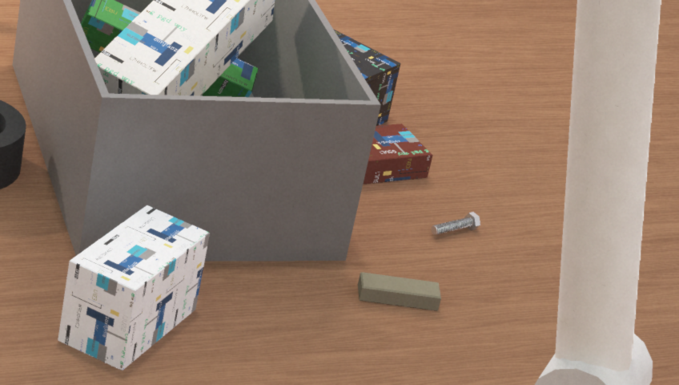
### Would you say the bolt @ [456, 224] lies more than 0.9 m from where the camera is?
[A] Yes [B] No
A

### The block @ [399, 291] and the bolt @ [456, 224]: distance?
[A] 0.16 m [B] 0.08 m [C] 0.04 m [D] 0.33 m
A

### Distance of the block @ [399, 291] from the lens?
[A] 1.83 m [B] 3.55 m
A

